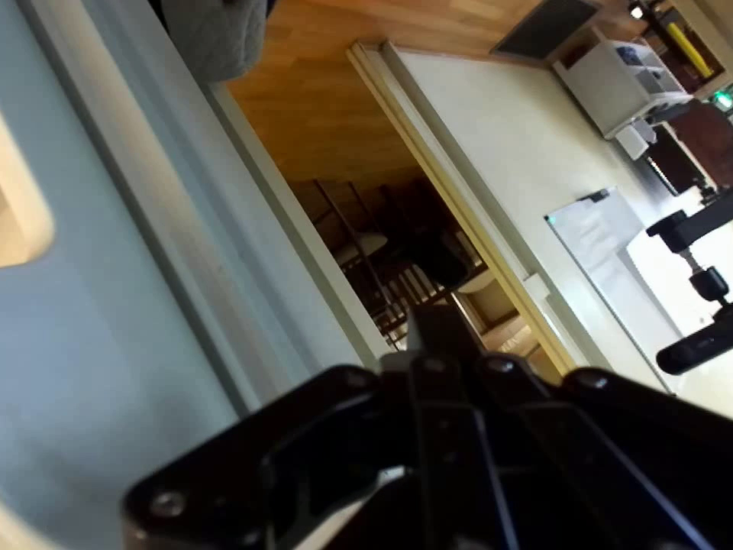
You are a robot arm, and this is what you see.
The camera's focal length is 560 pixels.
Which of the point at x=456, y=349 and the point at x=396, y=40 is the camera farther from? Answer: point at x=396, y=40
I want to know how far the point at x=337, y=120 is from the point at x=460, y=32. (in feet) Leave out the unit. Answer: 2.0
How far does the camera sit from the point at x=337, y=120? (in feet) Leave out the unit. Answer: 7.8
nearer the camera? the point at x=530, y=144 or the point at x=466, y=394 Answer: point at x=466, y=394
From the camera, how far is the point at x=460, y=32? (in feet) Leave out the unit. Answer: 7.5
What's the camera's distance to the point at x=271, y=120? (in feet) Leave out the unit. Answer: 6.8
